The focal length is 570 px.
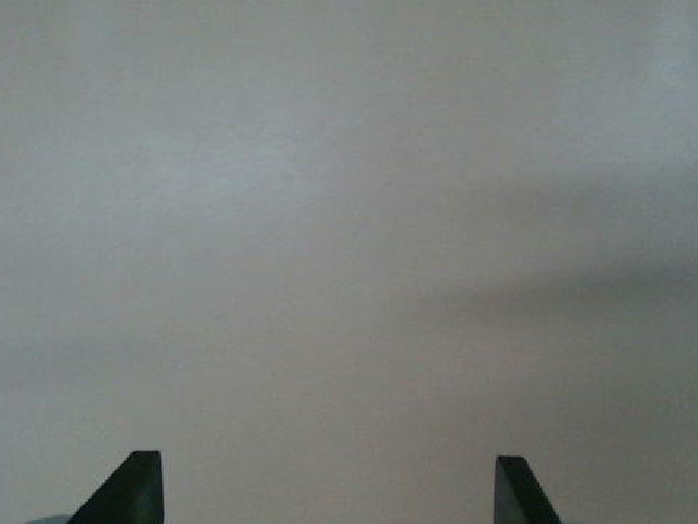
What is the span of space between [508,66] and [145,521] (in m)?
0.464

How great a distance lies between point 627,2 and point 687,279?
249mm

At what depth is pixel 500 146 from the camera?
0.501 meters

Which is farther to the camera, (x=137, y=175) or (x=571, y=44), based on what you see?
(x=137, y=175)

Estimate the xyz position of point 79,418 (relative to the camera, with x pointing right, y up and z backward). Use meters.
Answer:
(-0.270, -0.157, -0.570)

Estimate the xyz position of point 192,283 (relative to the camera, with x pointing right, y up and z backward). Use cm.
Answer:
(-14.9, -2.1, -54.1)

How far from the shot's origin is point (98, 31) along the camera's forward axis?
20.40 inches

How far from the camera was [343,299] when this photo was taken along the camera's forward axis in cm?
53.1

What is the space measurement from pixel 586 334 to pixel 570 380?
0.046 m

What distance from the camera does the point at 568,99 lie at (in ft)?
1.610

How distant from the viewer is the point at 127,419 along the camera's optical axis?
22.27 inches

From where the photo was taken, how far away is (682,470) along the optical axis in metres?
0.525

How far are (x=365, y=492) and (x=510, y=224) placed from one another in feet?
0.971

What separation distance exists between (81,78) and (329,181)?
24.7cm

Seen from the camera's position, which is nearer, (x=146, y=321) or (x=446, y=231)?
(x=446, y=231)

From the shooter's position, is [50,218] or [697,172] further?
[50,218]

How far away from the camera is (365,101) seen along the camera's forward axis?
1.660ft

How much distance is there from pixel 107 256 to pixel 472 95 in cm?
37.1

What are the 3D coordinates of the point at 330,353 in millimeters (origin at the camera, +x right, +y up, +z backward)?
(-17, -88, -539)

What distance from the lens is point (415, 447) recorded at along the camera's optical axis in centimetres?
54.4

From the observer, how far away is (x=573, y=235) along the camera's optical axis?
0.506 metres
